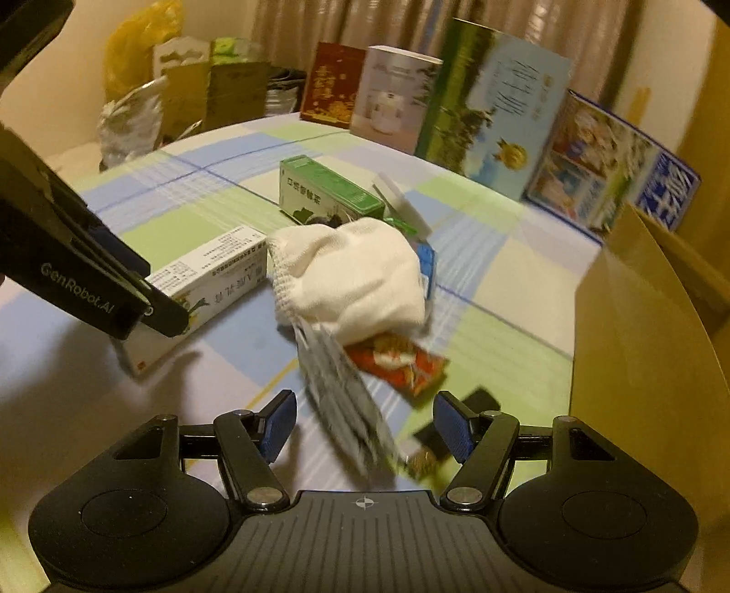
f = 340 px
Operator: How much distance lies between the silver-grey foil packet seen at [341, 401] and the red snack wrapper seen at [402, 365], point to point?
1) 64 mm 2) 45 mm 3) 129 mm 4) 90 mm
Robot: 1)
Operator: How long would a straight line from the point at [633, 340] to the point at [188, 215] be?
1) 386 mm 2) 822 mm 3) 1751 mm
Robot: 1)
Operator: Distance between the point at [96, 192] and the point at [353, 167] please
1) 243 mm 2) 518 mm 3) 166 mm 4) 355 mm
Robot: 4)
